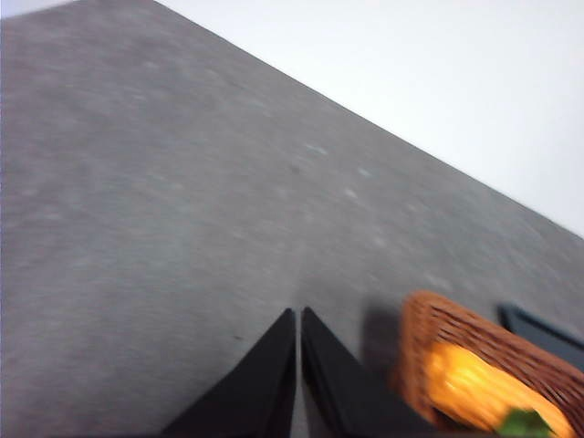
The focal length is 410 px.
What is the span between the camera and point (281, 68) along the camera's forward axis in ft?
2.369

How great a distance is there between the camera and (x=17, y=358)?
8.66 inches

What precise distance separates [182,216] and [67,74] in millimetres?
210

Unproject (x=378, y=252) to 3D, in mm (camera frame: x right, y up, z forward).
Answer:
(82, -37, 455)

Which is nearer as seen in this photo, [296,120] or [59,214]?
[59,214]

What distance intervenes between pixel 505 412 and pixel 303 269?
0.613ft

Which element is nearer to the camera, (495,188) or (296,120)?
(296,120)

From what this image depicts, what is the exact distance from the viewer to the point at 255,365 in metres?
0.091

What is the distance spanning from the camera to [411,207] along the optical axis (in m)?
0.576

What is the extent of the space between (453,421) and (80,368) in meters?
0.253

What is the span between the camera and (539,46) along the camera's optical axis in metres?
0.651

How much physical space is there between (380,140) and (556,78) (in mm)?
294

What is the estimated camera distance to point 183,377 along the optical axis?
255 millimetres

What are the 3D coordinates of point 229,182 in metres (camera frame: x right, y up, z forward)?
(-0.075, 0.036, 0.420)

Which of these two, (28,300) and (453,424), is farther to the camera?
(453,424)

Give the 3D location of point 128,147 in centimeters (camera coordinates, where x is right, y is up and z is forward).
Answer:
(-16.2, 6.6, 38.4)

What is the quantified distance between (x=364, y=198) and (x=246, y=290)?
250 millimetres

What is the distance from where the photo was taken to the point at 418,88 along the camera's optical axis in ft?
2.339

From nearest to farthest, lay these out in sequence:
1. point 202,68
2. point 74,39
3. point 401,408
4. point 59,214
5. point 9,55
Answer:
point 401,408, point 59,214, point 9,55, point 74,39, point 202,68

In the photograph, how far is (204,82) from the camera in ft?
1.814

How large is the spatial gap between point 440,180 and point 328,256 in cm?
37.5

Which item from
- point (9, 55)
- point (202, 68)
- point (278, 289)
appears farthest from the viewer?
point (202, 68)

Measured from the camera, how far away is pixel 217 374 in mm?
267
